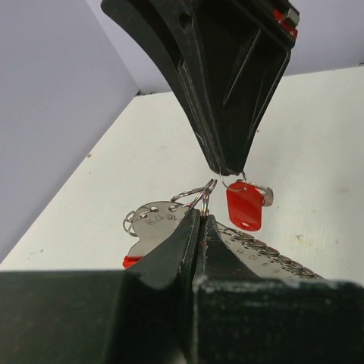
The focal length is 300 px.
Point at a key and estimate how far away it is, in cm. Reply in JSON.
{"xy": [244, 205], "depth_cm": 17.2}
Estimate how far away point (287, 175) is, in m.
0.49
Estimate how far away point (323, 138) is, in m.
0.52
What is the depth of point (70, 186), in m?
0.73
